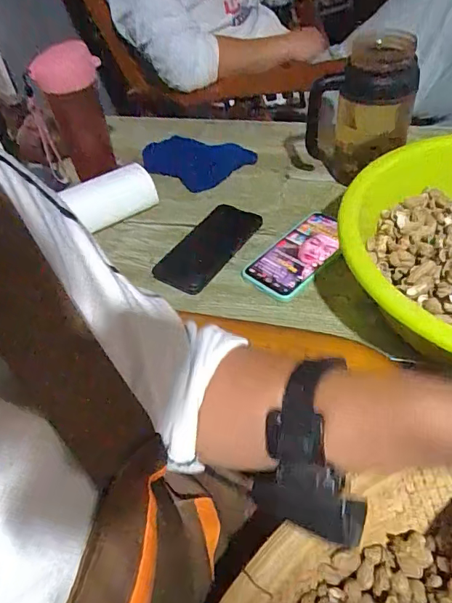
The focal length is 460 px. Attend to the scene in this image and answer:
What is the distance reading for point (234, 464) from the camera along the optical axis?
1.098ft

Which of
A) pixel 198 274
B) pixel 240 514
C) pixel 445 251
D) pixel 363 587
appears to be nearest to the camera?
pixel 363 587

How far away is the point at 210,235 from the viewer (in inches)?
25.25

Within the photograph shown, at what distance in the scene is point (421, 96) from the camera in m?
1.03

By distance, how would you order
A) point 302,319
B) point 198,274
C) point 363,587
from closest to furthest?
point 363,587 → point 302,319 → point 198,274

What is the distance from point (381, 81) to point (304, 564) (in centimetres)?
55.1

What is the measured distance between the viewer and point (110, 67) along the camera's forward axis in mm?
970

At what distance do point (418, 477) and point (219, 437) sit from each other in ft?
0.53

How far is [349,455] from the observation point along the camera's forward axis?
0.27 m

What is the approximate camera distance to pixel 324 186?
66.8 cm

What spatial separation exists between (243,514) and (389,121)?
0.59m

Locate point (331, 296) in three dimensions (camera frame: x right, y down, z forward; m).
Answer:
(0.126, -0.006, 0.545)

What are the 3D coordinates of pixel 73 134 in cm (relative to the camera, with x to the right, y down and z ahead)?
(-22.6, -24.8, 67.9)

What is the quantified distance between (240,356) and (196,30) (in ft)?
2.53

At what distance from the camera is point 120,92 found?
98.3cm

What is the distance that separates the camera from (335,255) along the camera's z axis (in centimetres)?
57.2

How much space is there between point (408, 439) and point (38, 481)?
7.12 inches

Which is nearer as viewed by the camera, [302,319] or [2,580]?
[2,580]

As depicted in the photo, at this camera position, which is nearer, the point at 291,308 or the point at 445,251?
the point at 445,251

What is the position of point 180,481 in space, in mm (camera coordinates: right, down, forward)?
(-42, 167, 427)

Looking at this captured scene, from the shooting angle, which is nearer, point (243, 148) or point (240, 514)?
point (240, 514)

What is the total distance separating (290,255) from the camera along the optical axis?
1.909 ft

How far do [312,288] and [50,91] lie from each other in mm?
454
